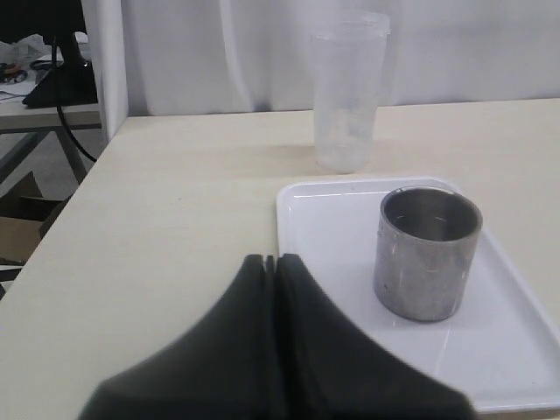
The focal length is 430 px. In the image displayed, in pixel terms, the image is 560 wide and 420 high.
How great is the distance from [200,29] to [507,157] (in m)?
0.433

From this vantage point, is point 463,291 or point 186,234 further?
point 186,234

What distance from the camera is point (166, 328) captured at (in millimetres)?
337

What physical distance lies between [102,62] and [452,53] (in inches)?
19.74

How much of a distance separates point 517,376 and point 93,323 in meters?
0.312

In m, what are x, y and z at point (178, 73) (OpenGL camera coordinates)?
(-0.149, 0.174, -0.641)

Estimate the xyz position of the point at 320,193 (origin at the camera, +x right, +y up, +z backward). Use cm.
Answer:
(4.7, -0.4, -48.0)

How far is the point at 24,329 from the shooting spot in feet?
1.125

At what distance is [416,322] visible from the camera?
0.330m

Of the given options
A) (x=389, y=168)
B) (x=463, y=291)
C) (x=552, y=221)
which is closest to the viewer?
(x=463, y=291)

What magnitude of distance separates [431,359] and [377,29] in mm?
306

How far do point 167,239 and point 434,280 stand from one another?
252 millimetres

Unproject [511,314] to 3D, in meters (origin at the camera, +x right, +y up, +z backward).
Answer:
(0.178, -0.095, -0.333)

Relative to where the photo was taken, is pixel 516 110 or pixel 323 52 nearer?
pixel 323 52

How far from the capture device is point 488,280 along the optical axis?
36.3 centimetres

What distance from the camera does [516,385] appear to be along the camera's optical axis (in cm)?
28.6

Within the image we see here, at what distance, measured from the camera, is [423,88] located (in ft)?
2.189

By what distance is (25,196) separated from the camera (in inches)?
59.81

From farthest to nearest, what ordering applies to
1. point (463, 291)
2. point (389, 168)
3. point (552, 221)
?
point (389, 168)
point (552, 221)
point (463, 291)

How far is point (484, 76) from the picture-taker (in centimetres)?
65.8

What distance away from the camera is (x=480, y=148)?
55.2 centimetres

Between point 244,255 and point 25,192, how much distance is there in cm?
143.5
